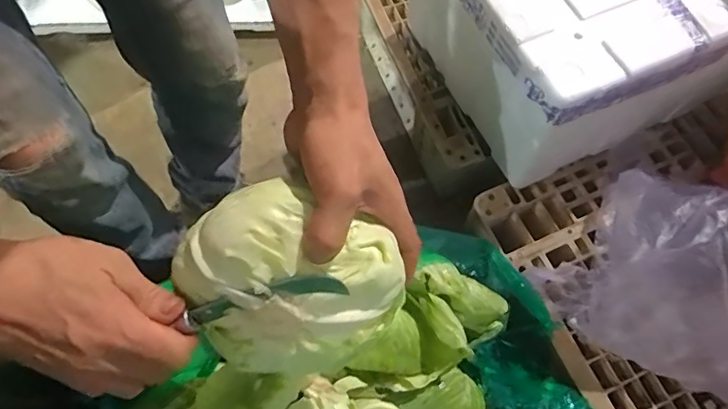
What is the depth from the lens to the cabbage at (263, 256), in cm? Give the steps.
Edge pixels: (170, 276), (405, 276)
True size across the view: about 17.2 cm
Apparent size = 405 - 170 = 235 px
Focal length: about 480 px
Depth = focal length * true size / apparent size = 480 * 17.2 / 235 = 35.1 cm
